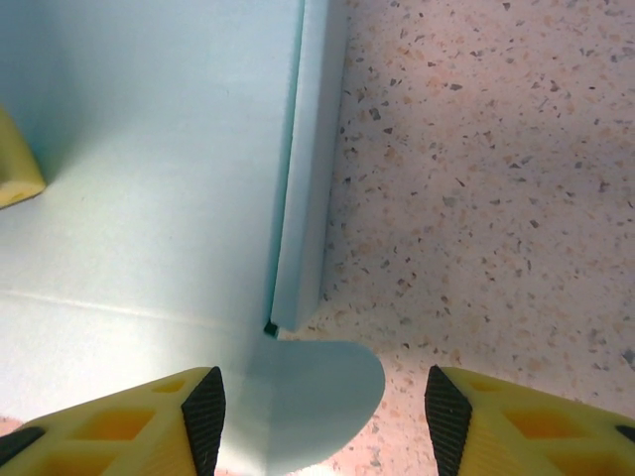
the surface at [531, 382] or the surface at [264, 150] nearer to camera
It's the surface at [264, 150].
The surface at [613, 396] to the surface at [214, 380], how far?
Roughly 4.7 in in a straight line.
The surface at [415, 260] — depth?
Close to 5.2 in.
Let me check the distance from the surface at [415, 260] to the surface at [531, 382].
Roughly 2.1 in.
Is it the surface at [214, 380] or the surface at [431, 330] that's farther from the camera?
Looks like the surface at [431, 330].
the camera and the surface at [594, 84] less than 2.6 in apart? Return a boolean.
False
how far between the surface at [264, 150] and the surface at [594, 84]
Somewhere around 4.3 in.
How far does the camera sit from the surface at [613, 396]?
Depth: 4.7 in.
